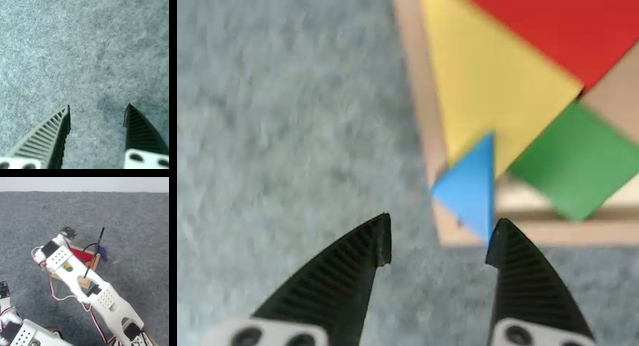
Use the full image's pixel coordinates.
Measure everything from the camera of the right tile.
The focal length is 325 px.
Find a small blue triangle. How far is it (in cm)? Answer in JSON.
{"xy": [470, 187], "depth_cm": 13.5}
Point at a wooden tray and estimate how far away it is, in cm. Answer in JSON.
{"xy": [415, 86], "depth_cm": 13.2}
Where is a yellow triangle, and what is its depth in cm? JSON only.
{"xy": [494, 80], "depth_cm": 12.1}
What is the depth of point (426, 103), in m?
0.13
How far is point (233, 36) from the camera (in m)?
0.16
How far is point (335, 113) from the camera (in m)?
0.15
